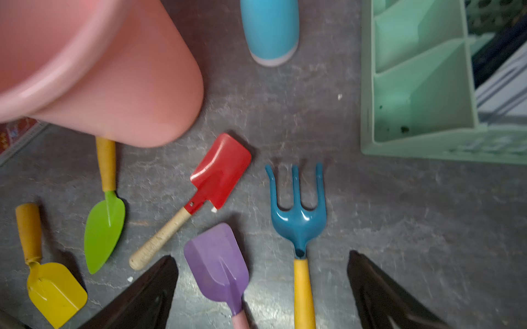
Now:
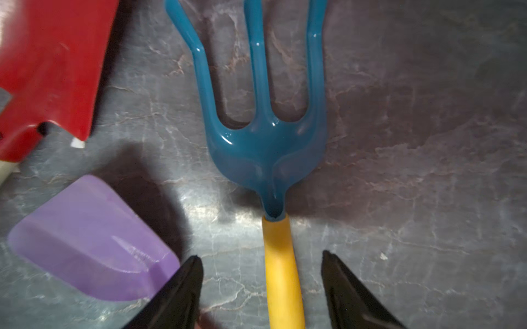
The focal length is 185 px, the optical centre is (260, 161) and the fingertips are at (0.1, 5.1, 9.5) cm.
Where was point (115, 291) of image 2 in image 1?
[210, 294]
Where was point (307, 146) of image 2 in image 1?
[316, 223]
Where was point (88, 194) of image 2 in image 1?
[219, 232]
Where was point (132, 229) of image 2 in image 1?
[230, 255]
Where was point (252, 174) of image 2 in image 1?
[290, 233]
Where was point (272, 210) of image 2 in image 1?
[299, 254]
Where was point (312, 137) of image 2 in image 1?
[319, 219]
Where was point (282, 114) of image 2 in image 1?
[305, 207]
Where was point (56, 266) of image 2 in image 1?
[193, 268]
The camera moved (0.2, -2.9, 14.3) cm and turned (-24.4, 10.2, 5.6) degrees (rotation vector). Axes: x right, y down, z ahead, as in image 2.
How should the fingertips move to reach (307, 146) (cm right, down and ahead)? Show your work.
Match in image 1: (316, 223)
Lens distortion: small
Without the rotation = (316, 223) rotated by (24.4, -10.2, -5.6) degrees = (281, 137)
Disparity in x = 281 - 307 = -26 px
Pixels from centre = 281 - 260 = 21 px
Depth = (focal length * move right - pixels from centre * move ahead) / disparity = (185 * 0.2 - 21 * 14.3) / (-26) = (37 - 300.3) / (-26) = -263.3 / (-26) = 10.1 cm
Right of the camera = (x - centre x) * depth / focal length = (307 - 260) * 10.1 / 185 = 2.6 cm
Down from the camera = (y - centre y) * depth / focal length = (146 - 161) * 10.1 / 185 = -0.8 cm
Offset = (right, down, depth) - fingertips = (2.6, -0.8, 10.1) - (0.1, 5.1, 9.5) = (2.5, -5.9, 0.6) cm
Is that point where the fingertips would close? no
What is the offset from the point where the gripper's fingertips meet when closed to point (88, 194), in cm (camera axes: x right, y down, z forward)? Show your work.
Match in image 1: (219, 232)
Lens distortion: small
Without the rotation = (219, 232) rotated by (24.4, -10.2, -5.6) degrees = (190, 157)
Disparity in x = 190 - 88 = 102 px
Pixels from centre = 190 - 260 = -70 px
Depth = (focal length * move right - pixels from centre * move ahead) / disparity = (185 * 0.2 - (-70) * 14.3) / 102 = (37 - (-1001)) / 102 = 1038 / 102 = 10.2 cm
Right of the camera = (x - centre x) * depth / focal length = (88 - 260) * 10.2 / 185 = -9.5 cm
Down from the camera = (y - centre y) * depth / focal length = (194 - 161) * 10.2 / 185 = 1.8 cm
Offset = (right, down, depth) - fingertips = (-9.5, 1.8, 10.2) - (0.1, 5.1, 9.5) = (-9.6, -3.3, 0.7) cm
Is that point where the fingertips would close? no
